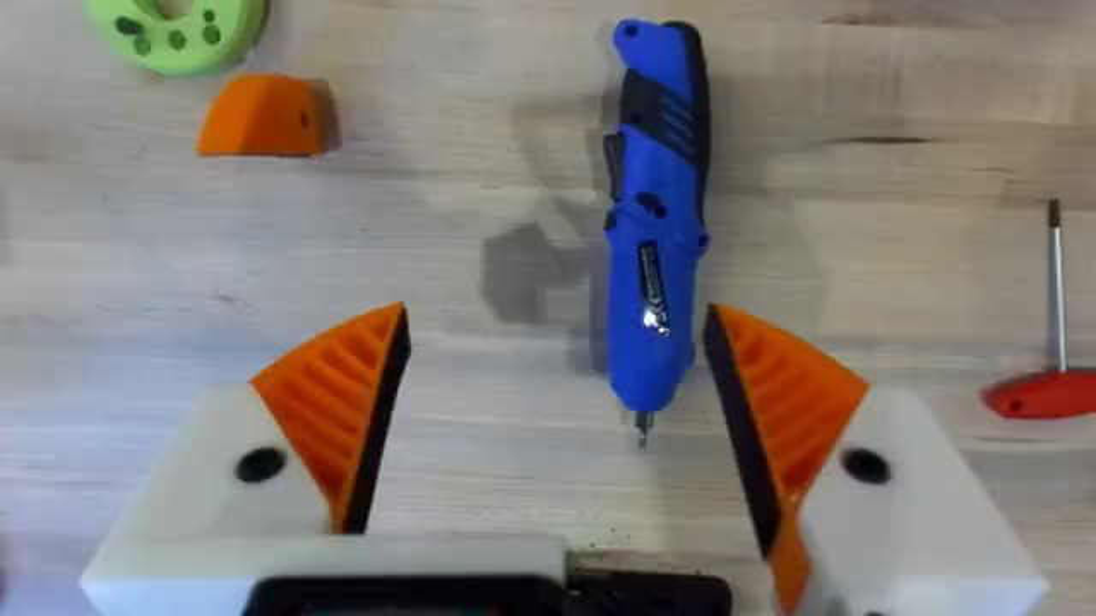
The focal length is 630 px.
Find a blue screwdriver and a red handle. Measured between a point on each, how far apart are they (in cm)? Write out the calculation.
Blue screwdriver: at (660, 142), depth ≈ 31.0 cm
Red handle: at (1052, 394), depth ≈ 35.7 cm
Offset in the image plane ≈ 26.7 cm
Depth offset = 35.7 − 31.0 = 4.7 cm
Total distance = √(offset in the image plane² + depth offset²) = √(26.7² + 4.7²) = 27.1 cm
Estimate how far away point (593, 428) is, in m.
0.387
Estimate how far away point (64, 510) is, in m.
0.414
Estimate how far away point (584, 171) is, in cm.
35.1
